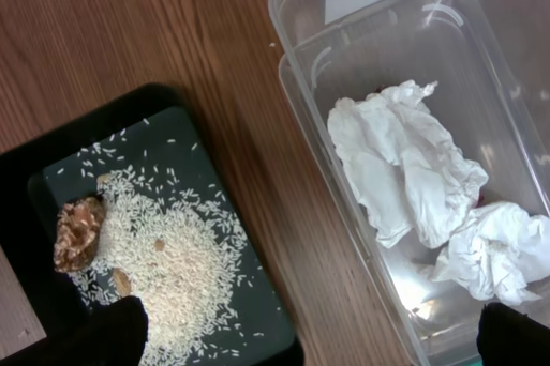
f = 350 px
**How far in the gripper's pointing direction does the black tray @ (24, 191) lie beyond the fingertips in centimetres? Tell me briefly.**
21.1 centimeters from the fingertips.

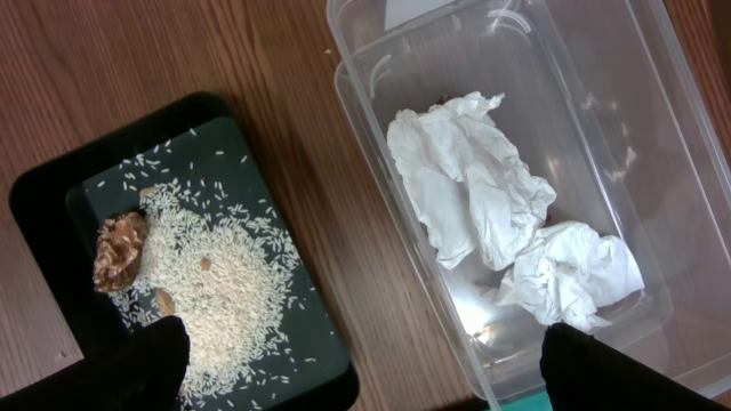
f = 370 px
**How far in the gripper's pointing direction does the black tray @ (62, 206) lie beyond the fingertips in centimetres? Tell me briefly.**
21.0 centimeters from the fingertips.

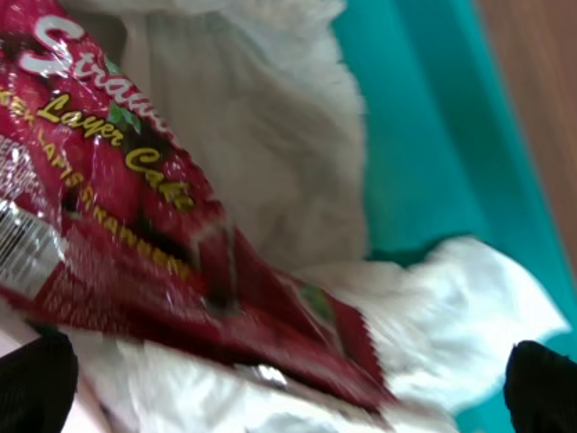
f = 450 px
**How far in the gripper's pointing direction does the teal tray @ (450, 179) lie beyond the fingertips in centimetres? Tell me briefly.**
6.6 centimeters from the fingertips.

